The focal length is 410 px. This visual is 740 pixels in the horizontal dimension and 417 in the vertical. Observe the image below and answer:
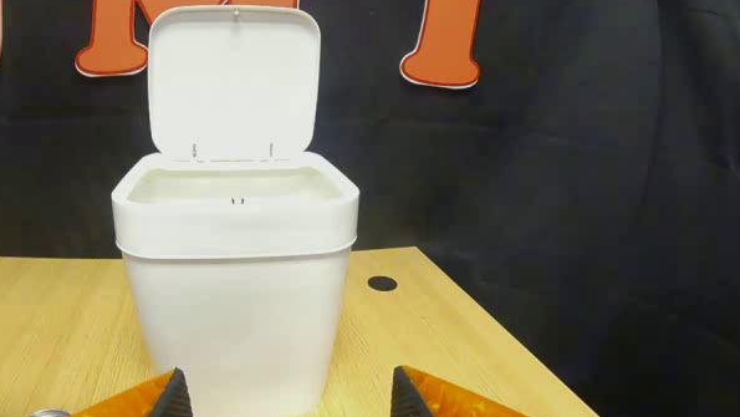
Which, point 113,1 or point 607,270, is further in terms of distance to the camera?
point 607,270

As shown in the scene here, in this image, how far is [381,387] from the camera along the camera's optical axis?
43.2 cm

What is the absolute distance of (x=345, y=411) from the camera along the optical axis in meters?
0.387

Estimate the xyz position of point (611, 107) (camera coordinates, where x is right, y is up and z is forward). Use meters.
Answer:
(0.469, 0.206, 0.634)

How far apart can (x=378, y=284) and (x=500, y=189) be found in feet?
1.103

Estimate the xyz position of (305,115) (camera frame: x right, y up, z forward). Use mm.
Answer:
(-68, 116, 425)

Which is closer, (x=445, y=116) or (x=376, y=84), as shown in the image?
(x=376, y=84)

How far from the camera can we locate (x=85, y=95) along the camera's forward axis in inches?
18.03

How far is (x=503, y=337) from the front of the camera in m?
0.552

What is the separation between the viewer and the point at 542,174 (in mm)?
742

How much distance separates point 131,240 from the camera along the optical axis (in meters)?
0.234

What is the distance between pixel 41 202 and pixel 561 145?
0.965m

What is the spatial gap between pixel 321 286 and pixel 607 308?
0.690 meters

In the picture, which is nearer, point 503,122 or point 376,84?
point 376,84

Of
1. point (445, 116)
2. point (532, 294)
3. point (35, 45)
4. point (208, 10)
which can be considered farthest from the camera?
point (532, 294)

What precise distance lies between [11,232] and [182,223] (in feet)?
1.980

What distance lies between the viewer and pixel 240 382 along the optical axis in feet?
1.047

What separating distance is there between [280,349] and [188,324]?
8.3 centimetres

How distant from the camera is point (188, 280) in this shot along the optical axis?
0.848 feet

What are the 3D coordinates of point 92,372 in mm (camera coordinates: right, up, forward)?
(-323, -234, 361)

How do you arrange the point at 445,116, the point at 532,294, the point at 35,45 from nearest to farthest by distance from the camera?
the point at 35,45, the point at 445,116, the point at 532,294

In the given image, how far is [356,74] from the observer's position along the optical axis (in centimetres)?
58.8

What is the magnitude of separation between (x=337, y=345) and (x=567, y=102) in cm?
63.3
